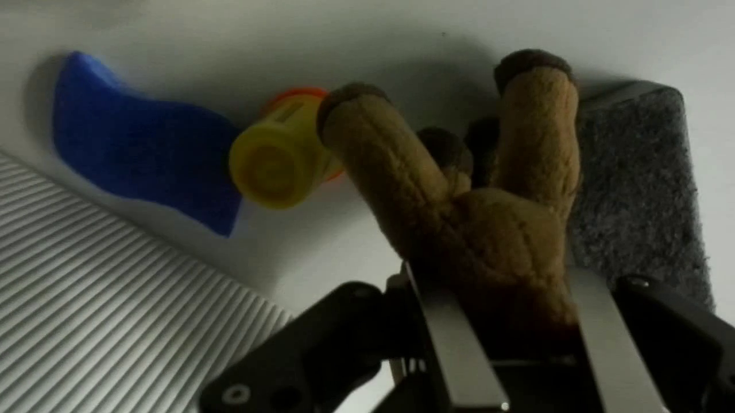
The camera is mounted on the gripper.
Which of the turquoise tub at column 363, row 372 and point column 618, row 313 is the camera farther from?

I can't see the turquoise tub here.

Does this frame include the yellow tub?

Yes

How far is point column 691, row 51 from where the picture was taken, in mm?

175 mm or so.

